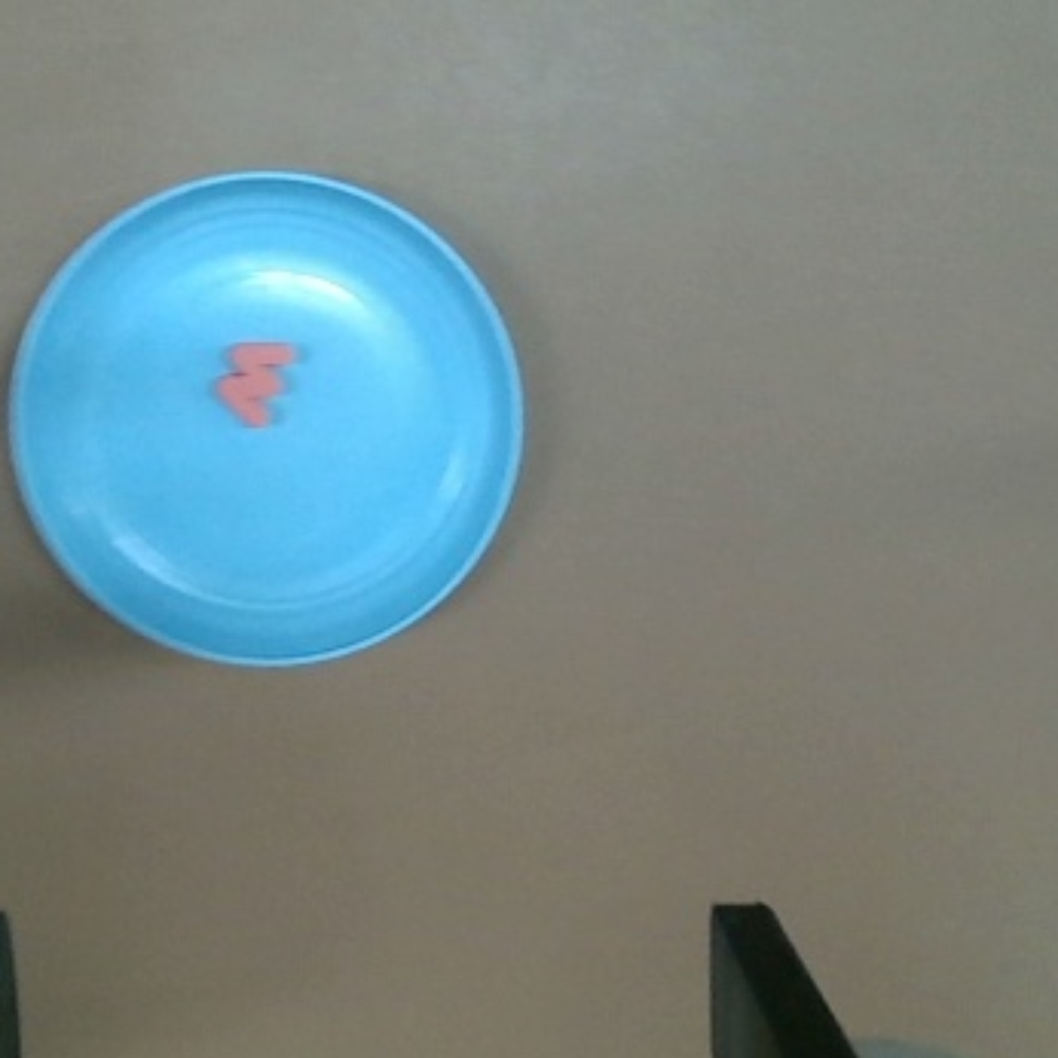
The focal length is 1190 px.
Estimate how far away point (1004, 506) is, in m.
0.541
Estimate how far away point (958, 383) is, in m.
0.523
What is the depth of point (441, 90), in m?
0.467
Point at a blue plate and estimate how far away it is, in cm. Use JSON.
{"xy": [270, 420], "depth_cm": 48.2}
